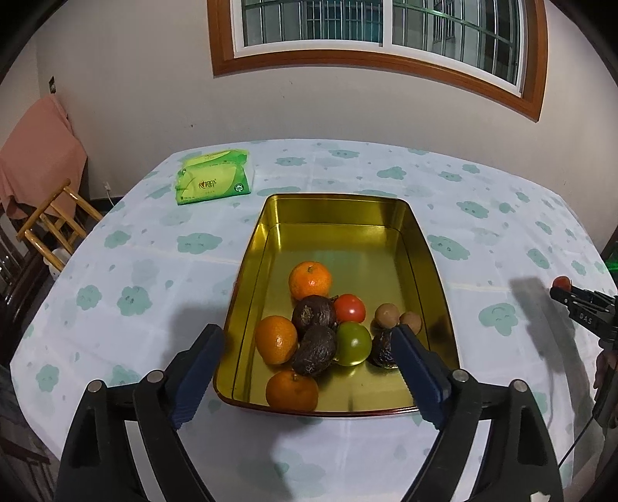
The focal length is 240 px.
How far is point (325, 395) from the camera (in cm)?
17.4
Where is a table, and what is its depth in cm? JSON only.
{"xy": [147, 247], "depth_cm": 30.1}
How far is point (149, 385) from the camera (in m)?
0.060
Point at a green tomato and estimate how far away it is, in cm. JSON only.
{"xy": [353, 344], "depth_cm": 17.4}
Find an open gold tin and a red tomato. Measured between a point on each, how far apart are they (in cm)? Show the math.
Open gold tin: at (344, 216), depth: about 30.1 cm
Red tomato: at (350, 308), depth: about 20.0 cm
Offset across the image: about 9.9 cm
Depth offset = 30.1 - 20.0 = 10.1 cm
Total distance = sqrt(offset across the image^2 + depth offset^2) = sqrt(9.9^2 + 10.1^2) = 14.1 cm
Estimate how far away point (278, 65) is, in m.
0.745
